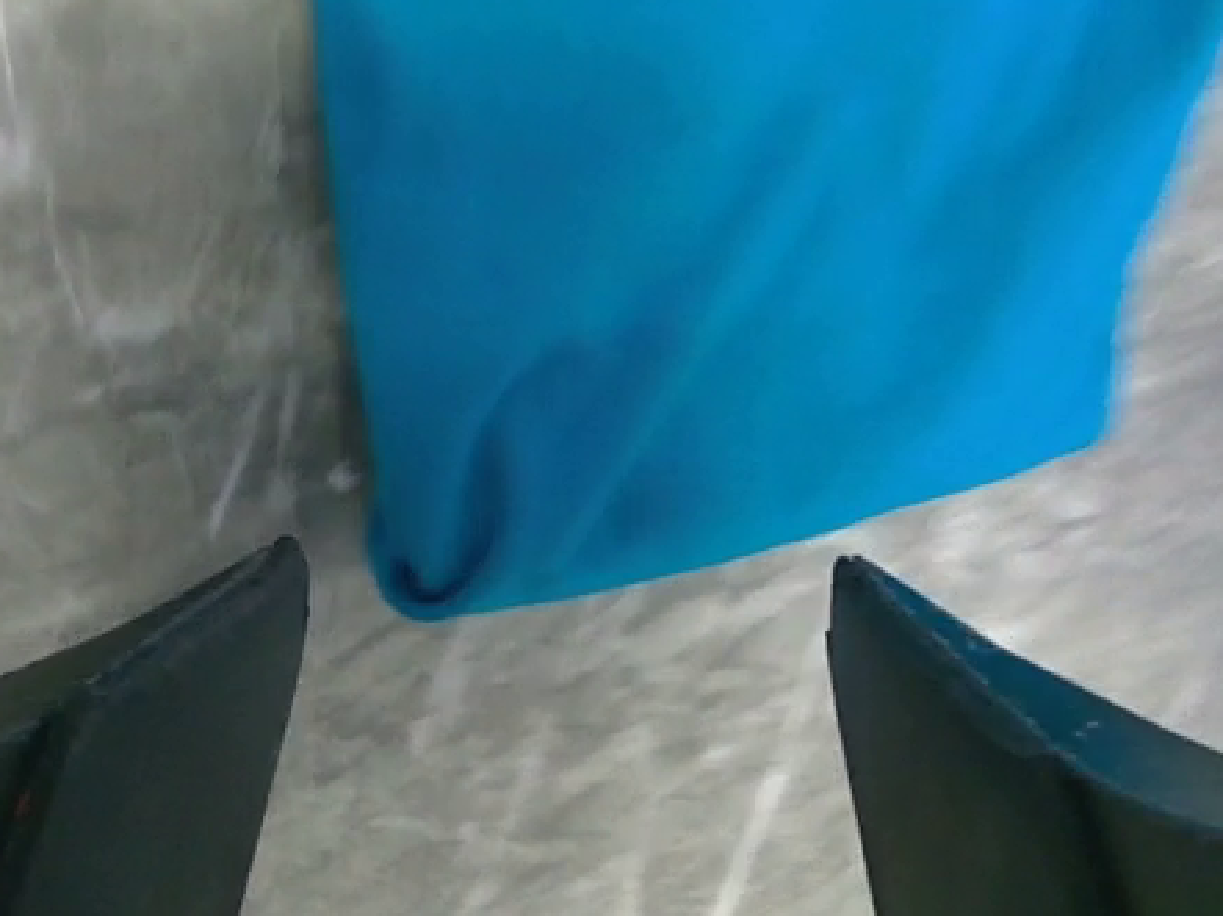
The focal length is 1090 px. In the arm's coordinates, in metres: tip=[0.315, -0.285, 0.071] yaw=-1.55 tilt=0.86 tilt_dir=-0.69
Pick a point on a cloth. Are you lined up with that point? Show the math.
Cloth: pixel (756, 101)
Where the gripper would land if lowered vertically: (412, 492)
Offset right in the image ≈ 0.070 m
Offset up in the image ≈ 0.066 m
Image right, in the arm's axes = (cos(yaw), sin(yaw)) = (cos(-1.55), sin(-1.55)) = (0.021, -1.000)
Image up, in the arm's axes = (-sin(yaw), cos(yaw)) = (1.000, 0.021)
Move = offset right * image right + offset up * image up = 0.070 * (0.021, -1.000) + 0.066 * (1.000, 0.021) = (0.067, -0.069) m
Target = tip + move = (0.315, -0.285) + (0.067, -0.069) = (0.382, -0.354) m
Length of the move = sqrt(0.067^2 + (-0.069)^2) = 0.096 m
Lined up (within 0.02 m)? 0.096 >= 0.02, so no
